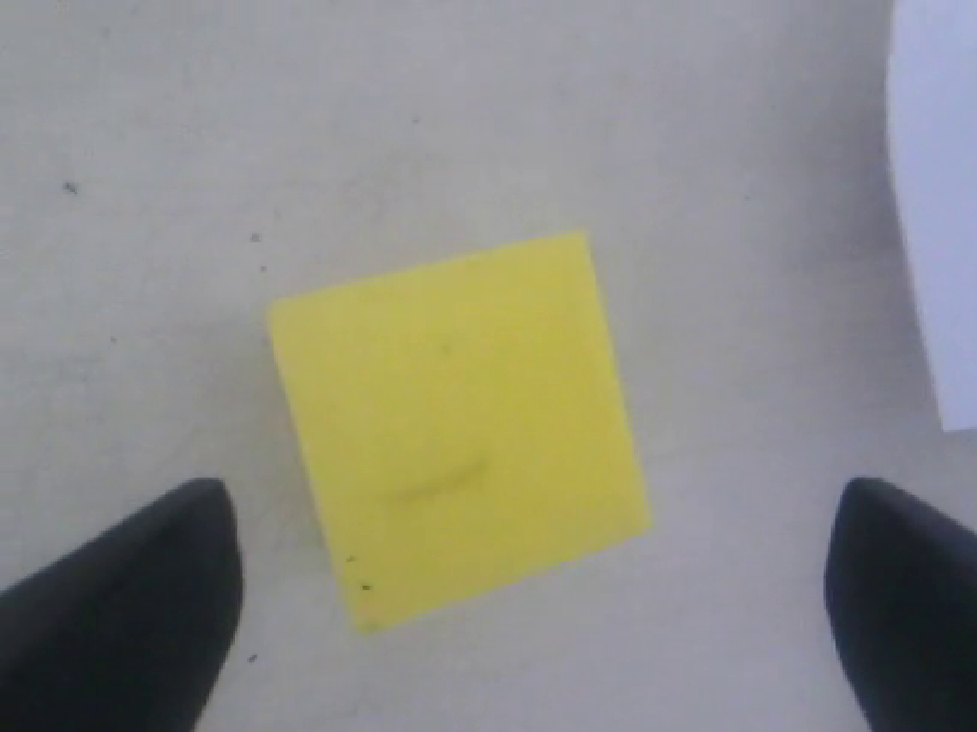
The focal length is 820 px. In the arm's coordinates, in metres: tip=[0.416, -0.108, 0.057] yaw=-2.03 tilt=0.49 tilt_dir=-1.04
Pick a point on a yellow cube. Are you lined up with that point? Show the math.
Yellow cube: at (455, 390)
Going straight down, the gripper lands at: (485, 538)
Error right in the picture ≈ -0.007 m
Error up in the picture ≈ 0.027 m
Picture right, in the arm's axes = (cos(yaw), sin(yaw)) = (cos(-2.03), sin(-2.03)) = (-0.443, -0.896)
Picture up, in the arm's axes = (-sin(yaw), cos(yaw)) = (0.896, -0.443)
Move = error right × picture right + error up × picture up = -0.007 × (-0.443, -0.896) + 0.027 × (0.896, -0.443) = (0.027, -0.006) m
Target = tip + move = (0.416, -0.108) + (0.027, -0.006) = (0.443, -0.114) m
Distance to move = √(0.027² + (-0.006)²) = 0.028 m
Lined up (within 0.02 m)? 0.028 ≥ 0.02, so no
